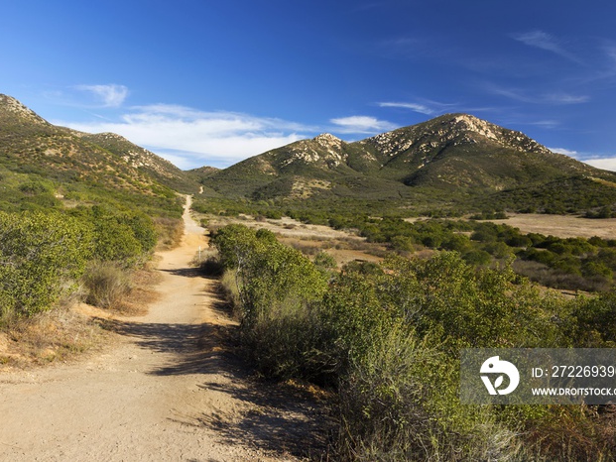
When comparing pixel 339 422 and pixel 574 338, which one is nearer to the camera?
pixel 339 422

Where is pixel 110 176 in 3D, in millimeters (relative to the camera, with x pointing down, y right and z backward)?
(-8336, -30526, -53959)

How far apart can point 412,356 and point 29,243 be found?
7.97 m

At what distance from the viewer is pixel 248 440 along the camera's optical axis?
481 centimetres

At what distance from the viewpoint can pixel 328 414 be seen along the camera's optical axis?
518cm

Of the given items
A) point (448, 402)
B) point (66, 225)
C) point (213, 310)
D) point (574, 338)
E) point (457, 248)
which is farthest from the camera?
point (457, 248)

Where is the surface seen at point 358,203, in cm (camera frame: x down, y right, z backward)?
(-581, 1082, -7540)

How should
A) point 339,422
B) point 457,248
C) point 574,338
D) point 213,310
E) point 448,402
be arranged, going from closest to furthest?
1. point 448,402
2. point 339,422
3. point 574,338
4. point 213,310
5. point 457,248

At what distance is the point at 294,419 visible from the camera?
5.47m

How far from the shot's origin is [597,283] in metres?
17.0

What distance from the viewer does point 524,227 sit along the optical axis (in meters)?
38.8

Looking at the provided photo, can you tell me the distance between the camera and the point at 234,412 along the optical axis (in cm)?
555

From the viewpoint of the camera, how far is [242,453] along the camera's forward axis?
14.7ft

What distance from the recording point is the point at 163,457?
13.8 ft

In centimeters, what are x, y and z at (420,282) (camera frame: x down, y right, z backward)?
(99, 216, -680)

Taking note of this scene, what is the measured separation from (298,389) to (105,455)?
3294 millimetres

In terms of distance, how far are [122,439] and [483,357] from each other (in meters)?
4.84

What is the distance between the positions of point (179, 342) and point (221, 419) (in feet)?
13.8

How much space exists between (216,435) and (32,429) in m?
2.36

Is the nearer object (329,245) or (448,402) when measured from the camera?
(448,402)

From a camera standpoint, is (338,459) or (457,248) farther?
(457,248)

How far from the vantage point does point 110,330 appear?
9.24 meters

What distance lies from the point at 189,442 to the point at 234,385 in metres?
1.93
